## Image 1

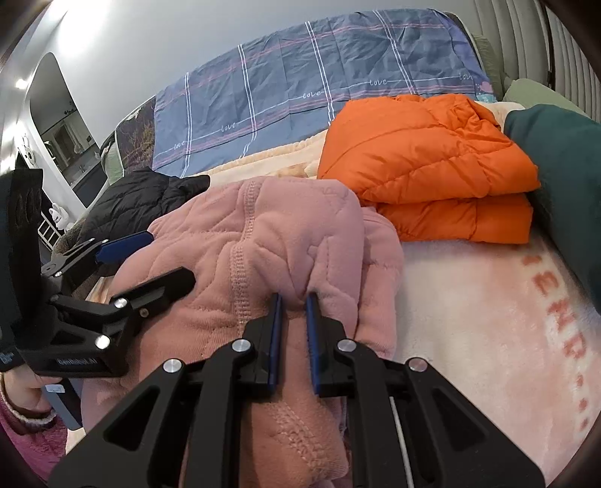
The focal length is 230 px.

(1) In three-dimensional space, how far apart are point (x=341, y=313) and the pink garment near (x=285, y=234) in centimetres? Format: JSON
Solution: {"value_cm": 5.2}
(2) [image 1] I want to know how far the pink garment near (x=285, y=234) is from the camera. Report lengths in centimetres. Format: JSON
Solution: {"value_cm": 12.6}
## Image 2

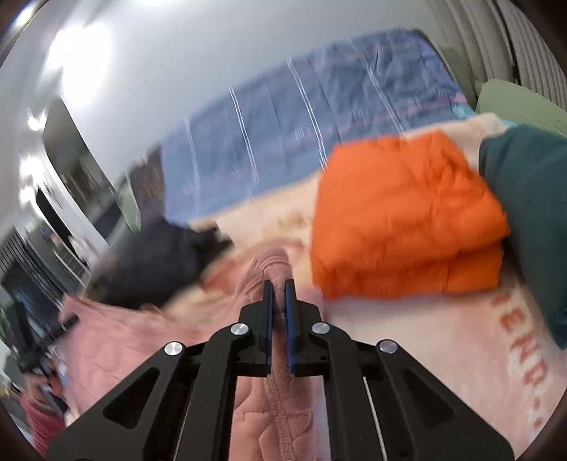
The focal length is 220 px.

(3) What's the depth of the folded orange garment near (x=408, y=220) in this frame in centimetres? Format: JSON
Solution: {"value_cm": 16.9}
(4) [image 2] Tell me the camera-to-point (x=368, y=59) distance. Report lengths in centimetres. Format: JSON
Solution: {"value_cm": 65.4}
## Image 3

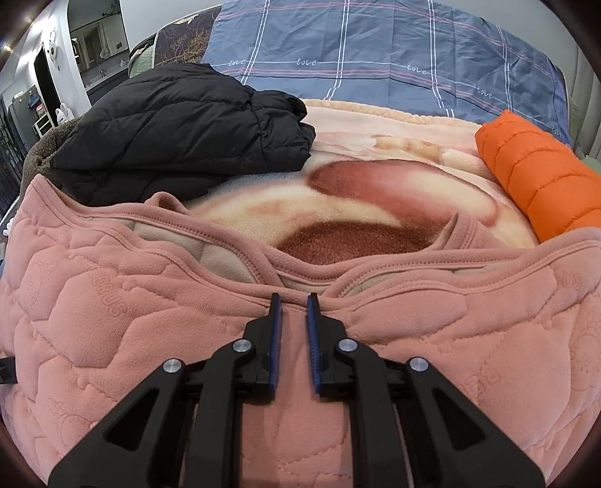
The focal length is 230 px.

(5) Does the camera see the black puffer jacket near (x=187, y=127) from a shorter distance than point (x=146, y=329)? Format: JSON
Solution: {"value": false}
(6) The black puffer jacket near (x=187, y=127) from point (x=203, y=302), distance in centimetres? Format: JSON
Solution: {"value_cm": 14.9}
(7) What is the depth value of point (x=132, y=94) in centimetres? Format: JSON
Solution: {"value_cm": 15.9}
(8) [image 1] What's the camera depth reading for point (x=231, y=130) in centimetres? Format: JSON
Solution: {"value_cm": 83.8}
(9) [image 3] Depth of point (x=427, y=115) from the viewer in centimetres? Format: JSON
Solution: {"value_cm": 42.4}
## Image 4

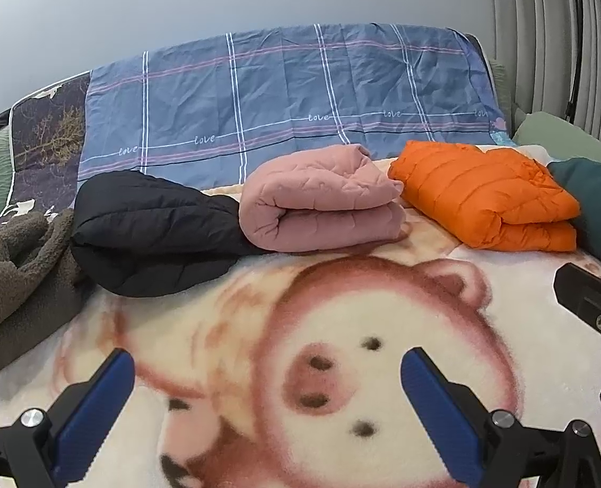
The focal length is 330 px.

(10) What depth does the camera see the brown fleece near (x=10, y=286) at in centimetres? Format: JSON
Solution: {"value_cm": 26.3}
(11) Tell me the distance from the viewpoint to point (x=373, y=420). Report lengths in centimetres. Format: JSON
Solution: {"value_cm": 22.4}
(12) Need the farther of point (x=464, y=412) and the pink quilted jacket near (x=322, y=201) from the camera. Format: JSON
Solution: {"value": "pink quilted jacket near (x=322, y=201)"}
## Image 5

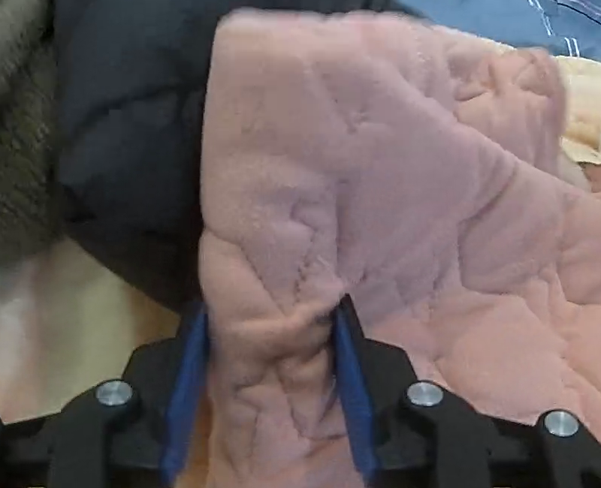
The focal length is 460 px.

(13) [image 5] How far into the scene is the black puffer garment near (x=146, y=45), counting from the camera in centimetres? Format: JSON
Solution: {"value_cm": 12.5}
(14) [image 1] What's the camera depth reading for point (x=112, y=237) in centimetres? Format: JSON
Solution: {"value_cm": 32.2}
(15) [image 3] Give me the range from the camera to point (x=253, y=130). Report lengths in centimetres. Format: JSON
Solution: {"value_cm": 18.3}
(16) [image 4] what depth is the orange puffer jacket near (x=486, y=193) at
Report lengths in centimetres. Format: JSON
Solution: {"value_cm": 36.4}
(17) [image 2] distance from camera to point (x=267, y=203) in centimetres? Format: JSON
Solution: {"value_cm": 65.0}
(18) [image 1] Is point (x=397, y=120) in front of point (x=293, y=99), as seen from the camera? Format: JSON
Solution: {"value": true}
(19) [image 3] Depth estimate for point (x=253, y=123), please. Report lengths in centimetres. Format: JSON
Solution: {"value_cm": 18.5}
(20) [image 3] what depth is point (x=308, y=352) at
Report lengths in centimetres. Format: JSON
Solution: {"value_cm": 9.3}
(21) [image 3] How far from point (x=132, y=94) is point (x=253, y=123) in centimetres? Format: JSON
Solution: {"value_cm": 14.8}
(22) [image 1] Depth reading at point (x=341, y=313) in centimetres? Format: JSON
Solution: {"value_cm": 10.7}
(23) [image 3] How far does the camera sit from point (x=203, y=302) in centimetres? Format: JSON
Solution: {"value_cm": 11.4}
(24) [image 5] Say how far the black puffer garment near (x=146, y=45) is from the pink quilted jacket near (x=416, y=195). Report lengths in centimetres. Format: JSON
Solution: {"value_cm": 9.3}
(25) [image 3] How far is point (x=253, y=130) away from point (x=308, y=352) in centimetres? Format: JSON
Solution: {"value_cm": 17.7}
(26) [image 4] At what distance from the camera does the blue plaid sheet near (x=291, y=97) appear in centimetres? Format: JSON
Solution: {"value_cm": 99.2}
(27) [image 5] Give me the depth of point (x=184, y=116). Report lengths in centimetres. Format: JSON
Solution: {"value_cm": 12.5}
